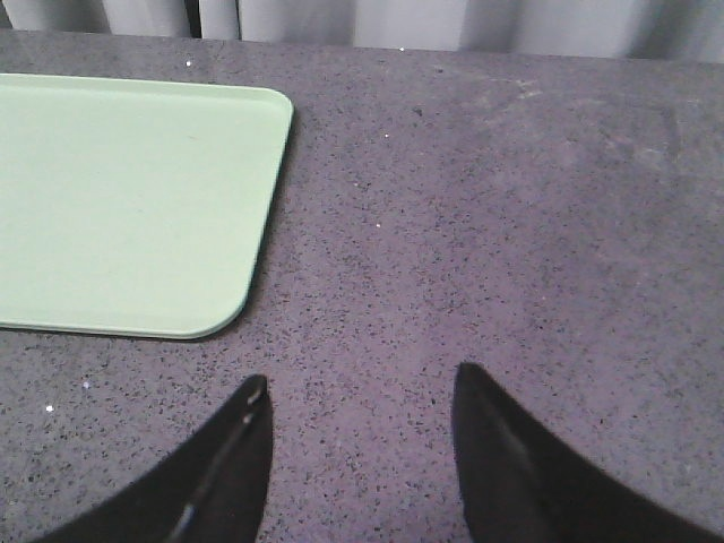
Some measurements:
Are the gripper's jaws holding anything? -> No, they're empty.
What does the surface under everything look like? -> A dark, speckled, purplish-grey surface
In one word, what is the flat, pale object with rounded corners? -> Tray
Which of these is closer to the viewer: the surface at (x=231, y=195) or the surface at (x=500, y=500)? -> The surface at (x=500, y=500)
